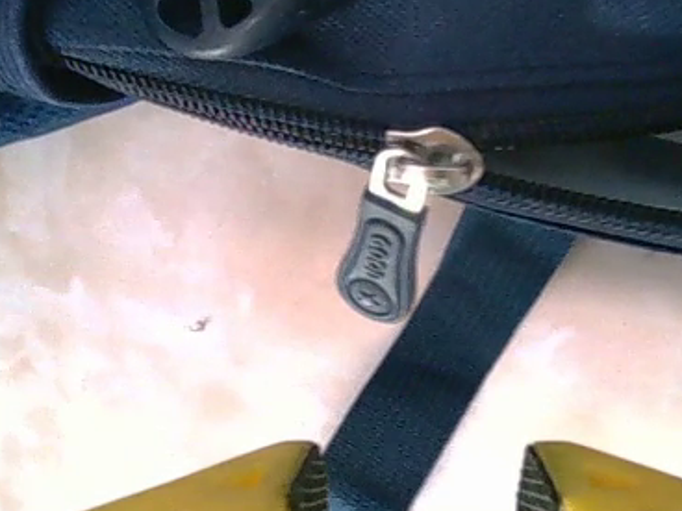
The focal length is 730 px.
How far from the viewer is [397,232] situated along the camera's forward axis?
0.367 feet

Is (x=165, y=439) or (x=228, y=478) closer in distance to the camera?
(x=228, y=478)

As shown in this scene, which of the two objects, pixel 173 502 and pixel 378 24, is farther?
pixel 378 24

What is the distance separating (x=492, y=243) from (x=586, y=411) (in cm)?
4.7

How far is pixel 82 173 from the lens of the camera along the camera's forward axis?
0.232 metres

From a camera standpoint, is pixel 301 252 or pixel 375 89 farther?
pixel 301 252

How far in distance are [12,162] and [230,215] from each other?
0.082 metres

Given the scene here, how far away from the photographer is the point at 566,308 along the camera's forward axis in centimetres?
17.3

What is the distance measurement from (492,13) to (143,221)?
148 mm

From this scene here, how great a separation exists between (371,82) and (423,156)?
0.013 metres

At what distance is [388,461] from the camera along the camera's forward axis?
0.190 m

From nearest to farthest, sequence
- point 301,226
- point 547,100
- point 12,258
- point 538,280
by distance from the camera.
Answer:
1. point 547,100
2. point 538,280
3. point 301,226
4. point 12,258

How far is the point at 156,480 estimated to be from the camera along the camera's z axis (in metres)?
0.227

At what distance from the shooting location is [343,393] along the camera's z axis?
0.201m

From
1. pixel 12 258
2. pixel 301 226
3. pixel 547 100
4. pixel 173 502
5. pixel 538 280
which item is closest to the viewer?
pixel 173 502

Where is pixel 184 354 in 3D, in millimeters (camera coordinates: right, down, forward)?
(-45, 28, 221)

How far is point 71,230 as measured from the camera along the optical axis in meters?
0.235

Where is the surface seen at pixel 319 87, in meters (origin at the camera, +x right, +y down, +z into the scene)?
(-0.003, -0.025, 0.108)

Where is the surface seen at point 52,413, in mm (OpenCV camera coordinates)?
(-89, 49, 241)

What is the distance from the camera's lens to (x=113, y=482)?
233 millimetres

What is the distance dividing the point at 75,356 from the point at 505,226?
0.141 m

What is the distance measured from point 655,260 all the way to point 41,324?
18.4 cm

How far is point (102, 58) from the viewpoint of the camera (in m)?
0.110
